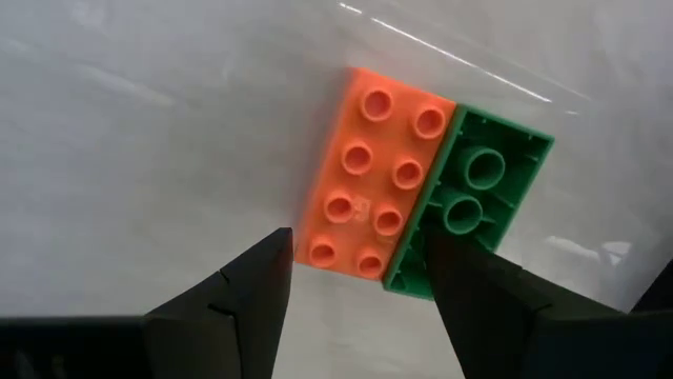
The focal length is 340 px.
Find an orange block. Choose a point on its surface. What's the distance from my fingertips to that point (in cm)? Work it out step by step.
Where the fingertips would meet: at (367, 244), depth ≈ 10.9 cm
Orange block: at (393, 117), depth ≈ 9.3 cm
Forward = object depth - fingertip depth = 9.3 - 10.9 = -1.6 cm
Right of the fingertips ≈ 0.6 cm
Down from the fingertips ≈ -3.7 cm
Straight-line distance = √(forward² + right² + down²) = √((-1.6)² + 0.6² + (-3.7)²) = 4.1 cm
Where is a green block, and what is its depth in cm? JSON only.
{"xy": [491, 154], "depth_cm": 9.1}
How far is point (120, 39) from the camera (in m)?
0.110
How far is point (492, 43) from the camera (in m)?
0.114
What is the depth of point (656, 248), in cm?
14.3
